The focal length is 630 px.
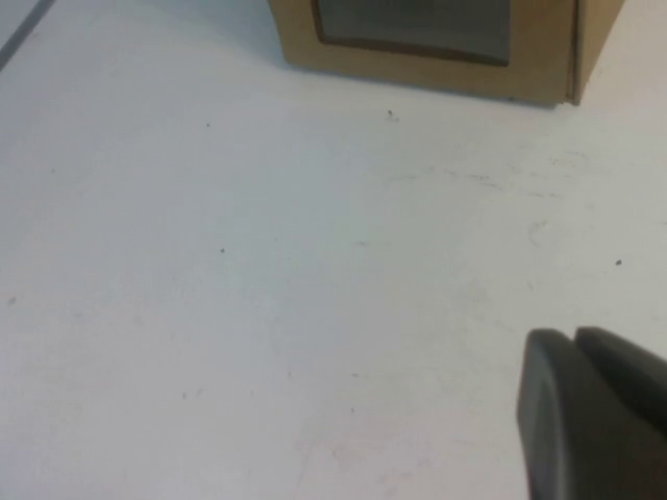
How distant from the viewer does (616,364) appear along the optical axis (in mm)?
95

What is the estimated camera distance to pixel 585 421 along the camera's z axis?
0.073m

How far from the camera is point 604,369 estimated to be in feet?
0.305

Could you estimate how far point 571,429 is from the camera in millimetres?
70

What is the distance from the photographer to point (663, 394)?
8.5 centimetres

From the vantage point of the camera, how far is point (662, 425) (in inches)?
2.97

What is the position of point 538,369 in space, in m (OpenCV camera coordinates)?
(0.035, 0.018, 0.103)

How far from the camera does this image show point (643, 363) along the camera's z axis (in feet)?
0.312

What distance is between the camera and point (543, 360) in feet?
0.328

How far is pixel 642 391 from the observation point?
0.087 m
